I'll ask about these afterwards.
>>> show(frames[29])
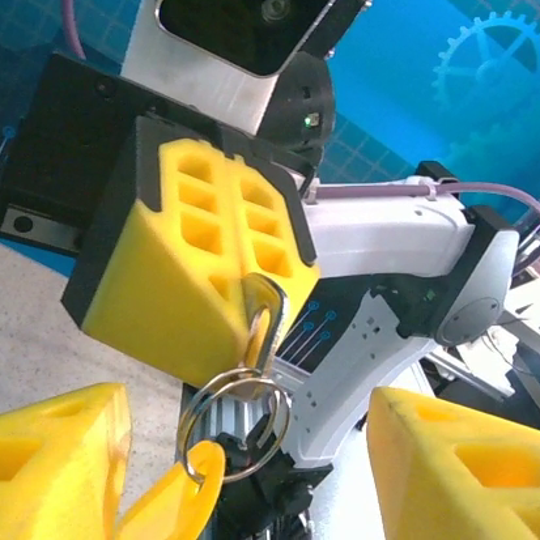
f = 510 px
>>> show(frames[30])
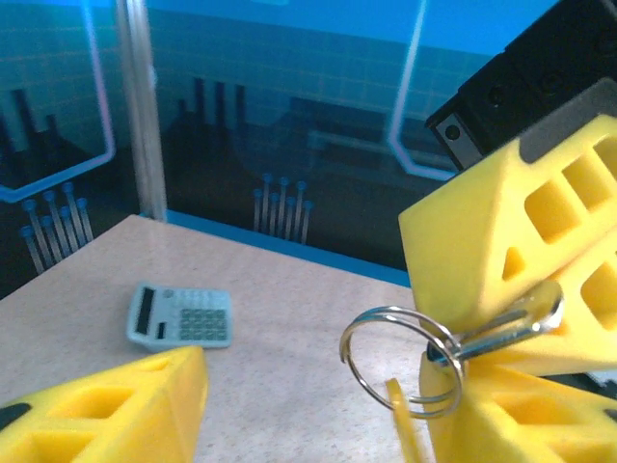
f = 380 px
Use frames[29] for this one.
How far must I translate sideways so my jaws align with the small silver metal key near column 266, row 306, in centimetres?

0.4 centimetres right

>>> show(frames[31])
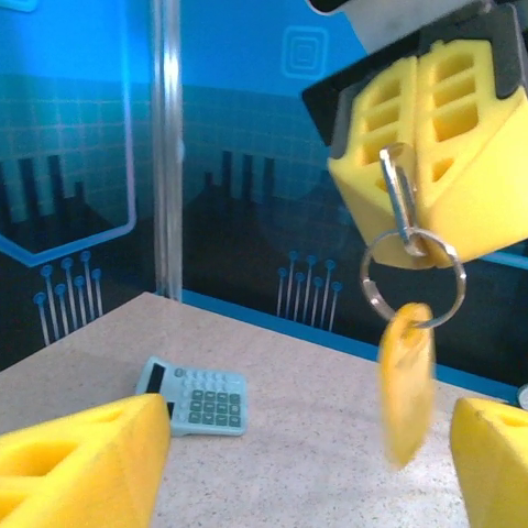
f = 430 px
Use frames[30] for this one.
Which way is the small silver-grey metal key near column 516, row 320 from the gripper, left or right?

Right

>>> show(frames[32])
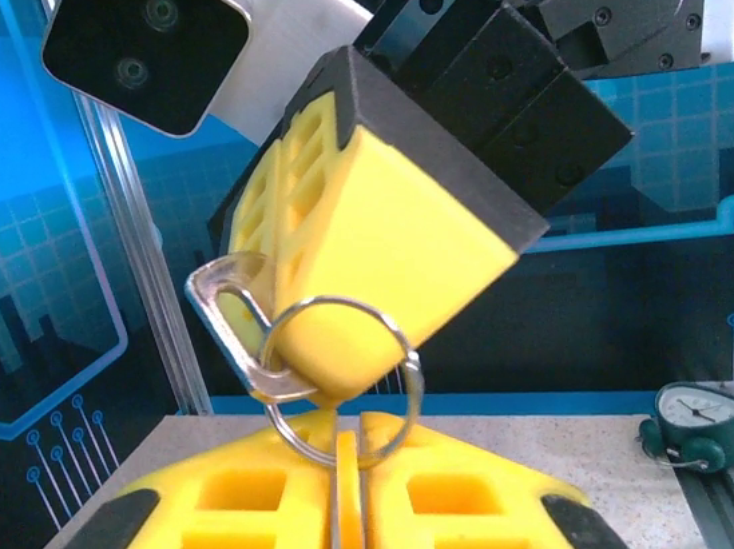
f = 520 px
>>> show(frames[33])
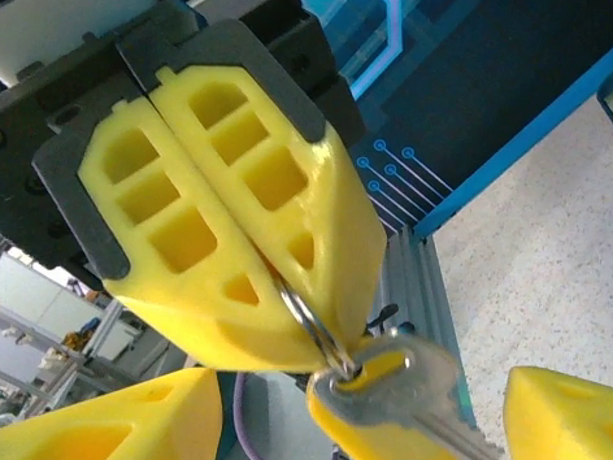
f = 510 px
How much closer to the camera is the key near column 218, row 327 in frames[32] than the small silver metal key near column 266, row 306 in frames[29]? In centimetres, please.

3.3 centimetres

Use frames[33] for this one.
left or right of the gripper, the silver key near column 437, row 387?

Right

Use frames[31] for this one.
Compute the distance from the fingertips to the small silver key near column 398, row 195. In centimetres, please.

5.2 centimetres

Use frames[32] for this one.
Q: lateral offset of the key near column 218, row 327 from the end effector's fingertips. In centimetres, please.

1.7 centimetres left

